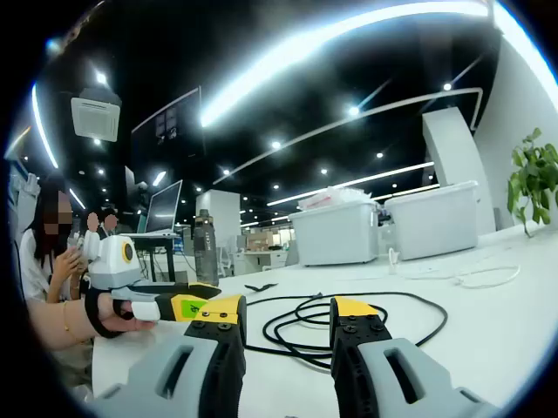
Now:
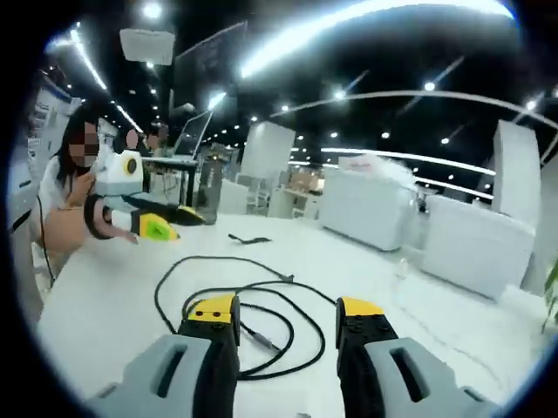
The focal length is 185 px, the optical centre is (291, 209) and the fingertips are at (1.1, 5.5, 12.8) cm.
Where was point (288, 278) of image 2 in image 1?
[317, 295]
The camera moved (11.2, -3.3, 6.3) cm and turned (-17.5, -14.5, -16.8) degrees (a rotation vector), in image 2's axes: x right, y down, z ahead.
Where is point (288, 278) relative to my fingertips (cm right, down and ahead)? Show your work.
Same point in image 1: (317, 295)
Lens distortion: small
With the camera's turn undone = (317, 295) rotated by (17.5, 14.5, 16.8) degrees = (345, 246)
Shift in x = 345 - 288 = 57 px
Pixels from centre = 345 - 291 = 54 px
Depth = (focal length * move right - pixels from centre * move ahead) / shift = (185 * 11.2 - 54 * 6.3) / 57 = (2072 - 340.2) / 57 = 1731.8 / 57 = 30.4 cm
Right of the camera ≈ -0.6 cm
Down from the camera ≈ 11.9 cm
Offset = (right, down, depth) - fingertips = (-0.6, 11.9, 30.4) - (1.1, 5.5, 12.8) = (-1.7, 6.4, 17.6) cm
Between the fingers? no
